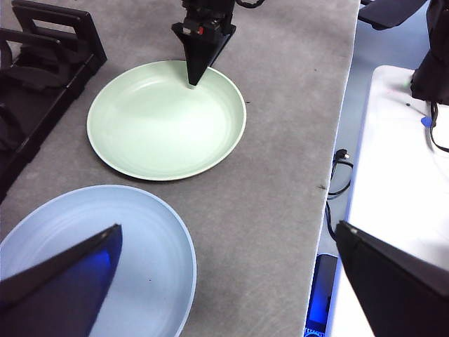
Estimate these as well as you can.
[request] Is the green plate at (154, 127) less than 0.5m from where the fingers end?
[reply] Yes
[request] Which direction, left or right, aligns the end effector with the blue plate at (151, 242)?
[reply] Left
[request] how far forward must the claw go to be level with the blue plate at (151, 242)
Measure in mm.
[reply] 173mm
